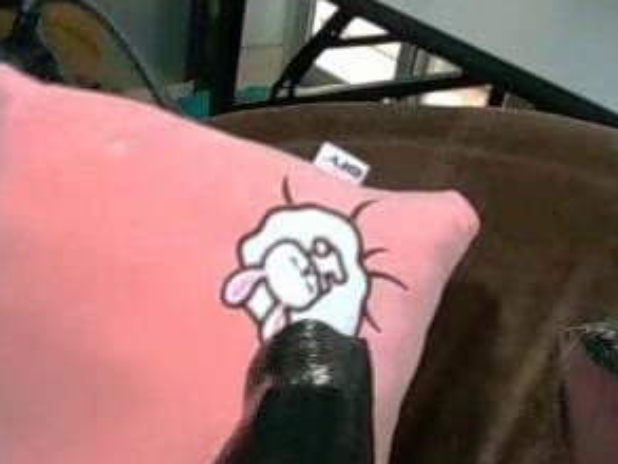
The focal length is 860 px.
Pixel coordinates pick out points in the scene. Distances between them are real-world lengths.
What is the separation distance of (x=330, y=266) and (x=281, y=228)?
29mm

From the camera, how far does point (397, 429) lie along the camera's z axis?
487 millimetres

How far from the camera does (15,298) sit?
0.399 meters

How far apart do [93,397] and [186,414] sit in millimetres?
41

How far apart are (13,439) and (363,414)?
340mm

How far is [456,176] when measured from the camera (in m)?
0.508

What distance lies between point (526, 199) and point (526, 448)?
0.143 meters

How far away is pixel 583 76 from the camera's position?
2.094ft

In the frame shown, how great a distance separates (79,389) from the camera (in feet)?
1.252

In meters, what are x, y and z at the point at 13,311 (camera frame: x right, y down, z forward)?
(-0.132, 0.037, 0.398)

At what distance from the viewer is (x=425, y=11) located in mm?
731

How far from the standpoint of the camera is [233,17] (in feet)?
3.350

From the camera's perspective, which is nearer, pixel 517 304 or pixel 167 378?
pixel 167 378

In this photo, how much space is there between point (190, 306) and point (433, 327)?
0.531 ft

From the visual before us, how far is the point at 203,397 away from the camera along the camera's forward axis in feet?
1.234

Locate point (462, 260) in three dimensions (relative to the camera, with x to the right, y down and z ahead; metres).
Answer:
(0.091, 0.017, 0.490)

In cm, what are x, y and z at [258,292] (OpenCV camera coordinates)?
(-2.2, 2.8, 39.0)

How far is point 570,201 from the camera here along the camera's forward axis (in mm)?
477

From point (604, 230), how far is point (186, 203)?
0.228 m
